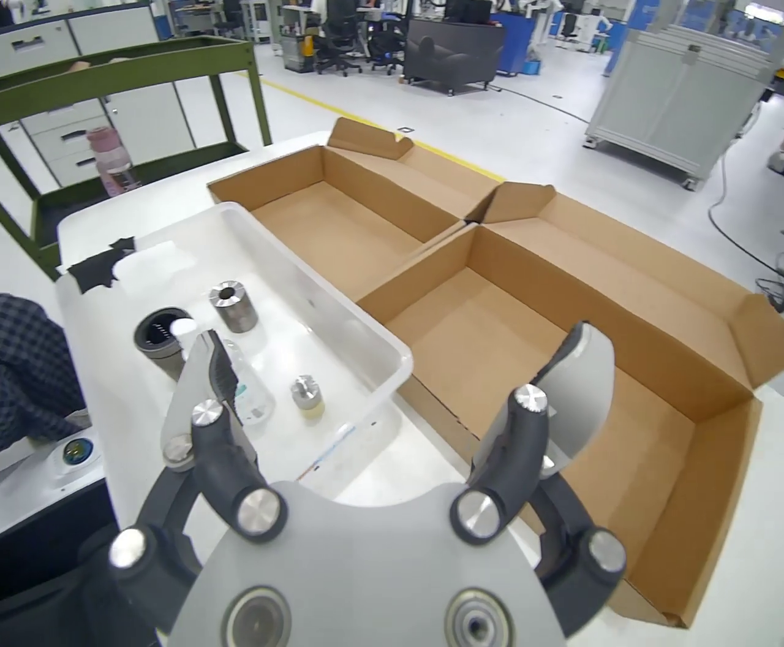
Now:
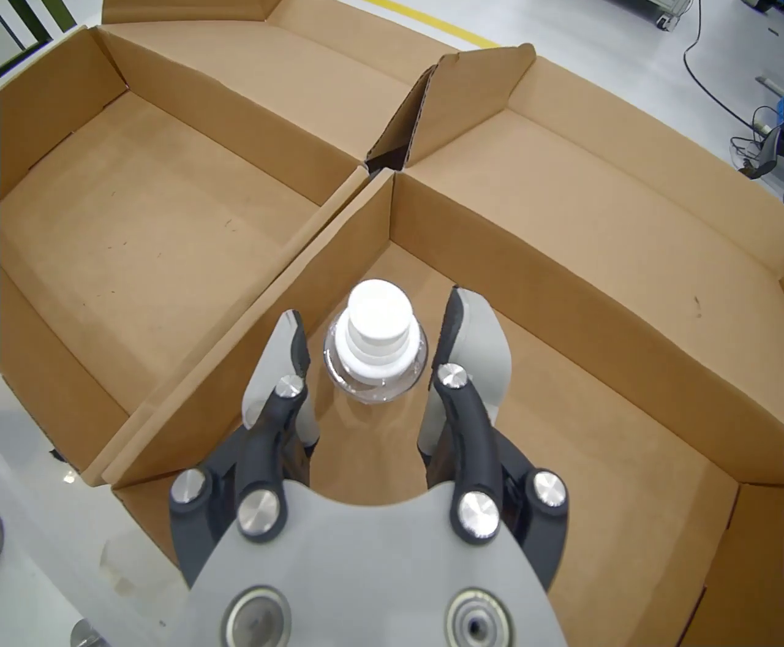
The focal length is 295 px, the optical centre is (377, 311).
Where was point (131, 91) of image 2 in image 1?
[325, 181]
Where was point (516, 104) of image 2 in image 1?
[543, 215]
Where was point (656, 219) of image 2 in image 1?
[629, 277]
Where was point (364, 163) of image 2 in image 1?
[462, 219]
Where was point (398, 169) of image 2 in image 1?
[479, 224]
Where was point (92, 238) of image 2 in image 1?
[301, 241]
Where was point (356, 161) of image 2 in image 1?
[457, 219]
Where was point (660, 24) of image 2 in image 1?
[686, 186]
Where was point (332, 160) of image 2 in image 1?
[445, 219]
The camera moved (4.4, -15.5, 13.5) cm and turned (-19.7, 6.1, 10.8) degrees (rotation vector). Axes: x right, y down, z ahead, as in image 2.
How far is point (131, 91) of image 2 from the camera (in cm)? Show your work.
Same point in image 1: (325, 181)
Lens distortion: too large to triangulate
Estimated depth: about 28.4 cm
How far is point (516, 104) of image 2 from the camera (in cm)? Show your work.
Same point in image 1: (543, 215)
Lens distortion: too large to triangulate
Estimated depth: about 27.8 cm
